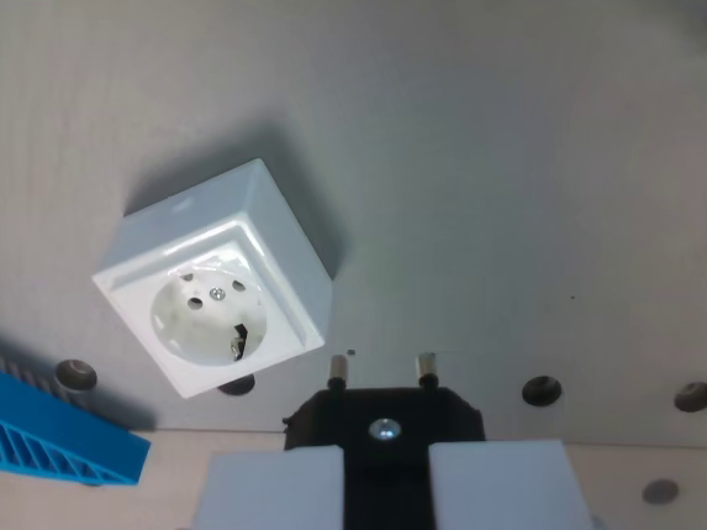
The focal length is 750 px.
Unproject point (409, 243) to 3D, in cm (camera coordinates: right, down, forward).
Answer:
(2.2, -0.9, 30.6)

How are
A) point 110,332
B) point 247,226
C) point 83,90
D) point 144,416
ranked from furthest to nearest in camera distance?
point 144,416
point 110,332
point 83,90
point 247,226

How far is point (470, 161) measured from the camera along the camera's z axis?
288 millimetres

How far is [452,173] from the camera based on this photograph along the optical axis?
0.951 ft

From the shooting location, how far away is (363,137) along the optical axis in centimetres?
28.3

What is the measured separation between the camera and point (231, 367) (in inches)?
10.91

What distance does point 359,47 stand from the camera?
26.7 centimetres

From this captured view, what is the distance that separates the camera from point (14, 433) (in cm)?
32.0

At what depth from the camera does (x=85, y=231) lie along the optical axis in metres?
0.305

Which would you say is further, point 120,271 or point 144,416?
point 144,416

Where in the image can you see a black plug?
[385, 419]

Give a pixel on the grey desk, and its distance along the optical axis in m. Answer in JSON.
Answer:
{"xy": [527, 182], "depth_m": 0.292}

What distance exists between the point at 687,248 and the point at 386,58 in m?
0.144

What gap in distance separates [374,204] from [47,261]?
134 mm

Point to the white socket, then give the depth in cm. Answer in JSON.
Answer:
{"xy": [217, 277], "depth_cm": 27.6}

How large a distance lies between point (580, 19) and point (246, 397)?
0.209 metres

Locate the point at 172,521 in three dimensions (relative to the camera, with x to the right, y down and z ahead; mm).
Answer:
(-92, 130, 387)

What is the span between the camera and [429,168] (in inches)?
11.39

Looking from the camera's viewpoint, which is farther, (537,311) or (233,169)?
(537,311)

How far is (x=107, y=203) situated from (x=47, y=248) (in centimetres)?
3.4
